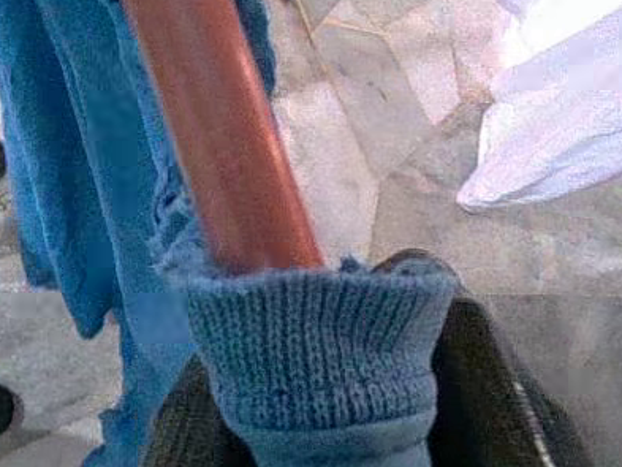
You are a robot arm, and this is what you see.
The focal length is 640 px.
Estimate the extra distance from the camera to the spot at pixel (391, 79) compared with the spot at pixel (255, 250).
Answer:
0.870 m.
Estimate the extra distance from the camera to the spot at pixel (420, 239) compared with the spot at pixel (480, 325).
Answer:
0.805 m.
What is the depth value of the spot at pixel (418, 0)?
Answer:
0.989 m.
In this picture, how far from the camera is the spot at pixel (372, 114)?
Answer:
0.910 m.
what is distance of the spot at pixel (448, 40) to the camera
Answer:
0.983 m.
